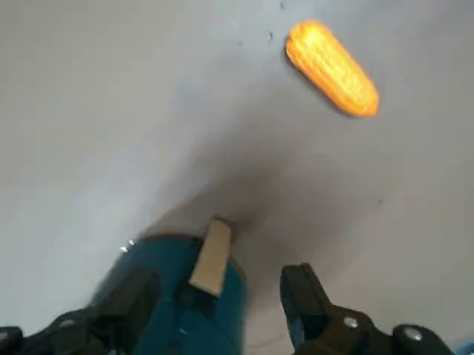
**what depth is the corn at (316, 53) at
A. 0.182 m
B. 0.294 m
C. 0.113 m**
B

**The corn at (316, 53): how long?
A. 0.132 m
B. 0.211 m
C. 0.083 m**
A

